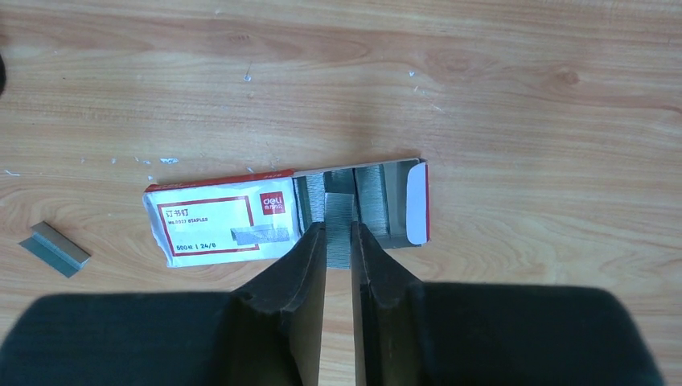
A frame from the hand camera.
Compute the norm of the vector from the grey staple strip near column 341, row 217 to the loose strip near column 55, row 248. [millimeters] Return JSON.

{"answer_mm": 146}

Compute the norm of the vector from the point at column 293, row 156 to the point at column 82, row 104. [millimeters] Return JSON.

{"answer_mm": 97}

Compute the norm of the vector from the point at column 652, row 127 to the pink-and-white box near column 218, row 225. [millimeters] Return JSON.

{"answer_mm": 193}

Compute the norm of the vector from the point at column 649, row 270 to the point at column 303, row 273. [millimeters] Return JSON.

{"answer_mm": 180}

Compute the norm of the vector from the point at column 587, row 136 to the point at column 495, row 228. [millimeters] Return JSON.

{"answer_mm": 56}

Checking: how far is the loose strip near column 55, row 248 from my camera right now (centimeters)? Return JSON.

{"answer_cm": 17.2}

